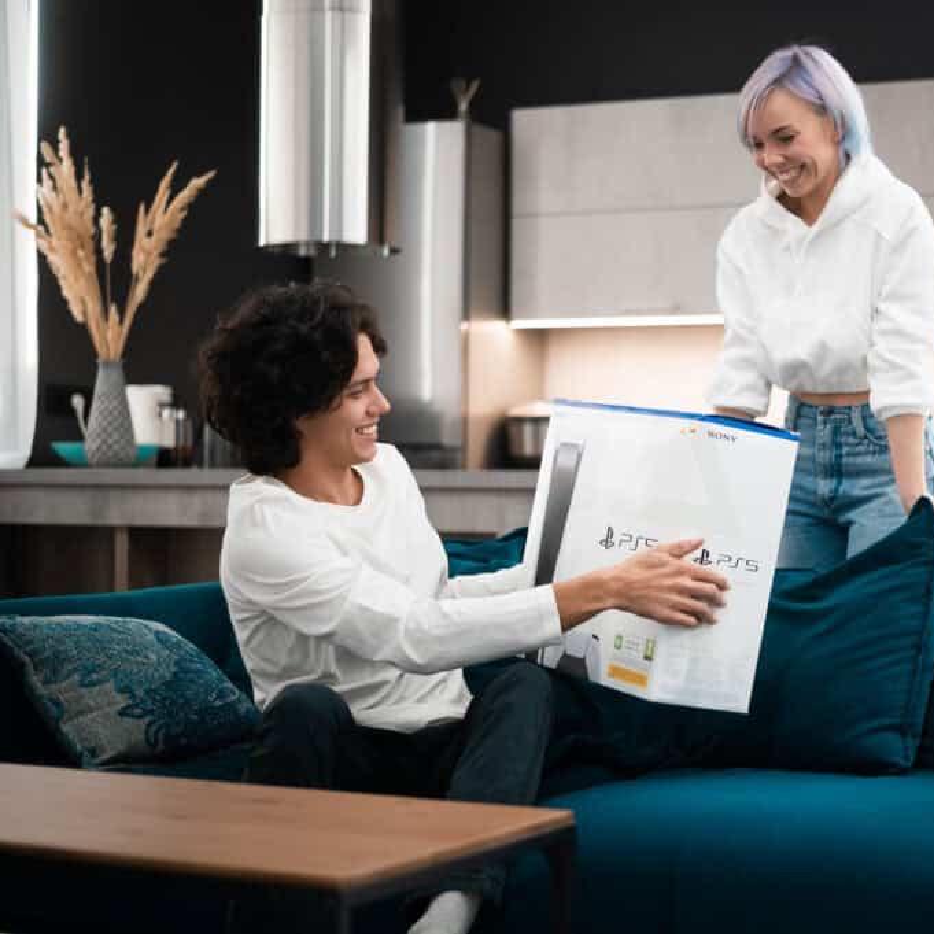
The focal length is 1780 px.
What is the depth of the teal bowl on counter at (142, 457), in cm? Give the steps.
Opposite edges: (51, 452), (159, 452)
Real span ≈ 35.0 cm
Apparent span = 159 - 51 = 108 px
Distance from the camera = focal length · real span / apparent span = 1780 · 35.0 / 108 = 576.9 cm
